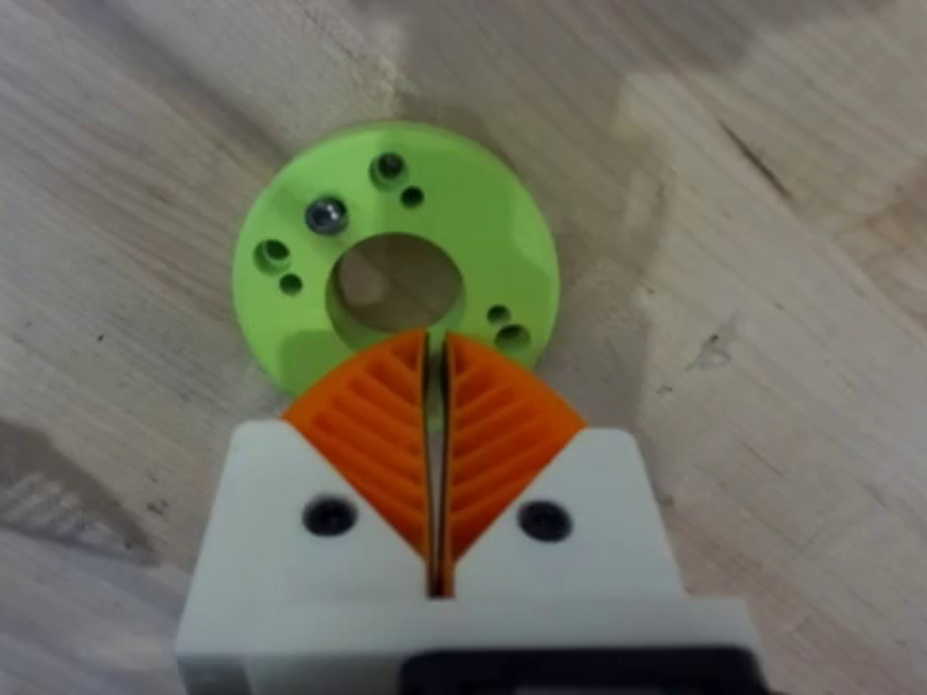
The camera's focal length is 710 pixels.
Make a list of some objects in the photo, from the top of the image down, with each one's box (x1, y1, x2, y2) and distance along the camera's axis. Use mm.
- green plastic ring: [234, 122, 560, 394], 156 mm
- metal screw: [305, 197, 348, 236], 158 mm

